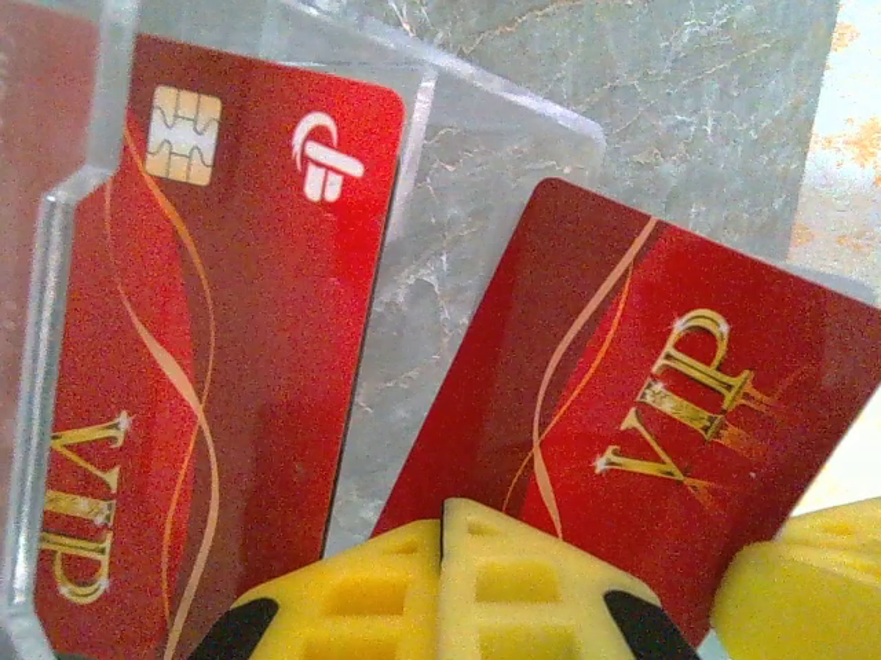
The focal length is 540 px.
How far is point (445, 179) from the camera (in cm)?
15.0
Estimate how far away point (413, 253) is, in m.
0.148
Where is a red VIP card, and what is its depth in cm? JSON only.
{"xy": [650, 391], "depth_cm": 8.3}
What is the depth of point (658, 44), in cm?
20.7
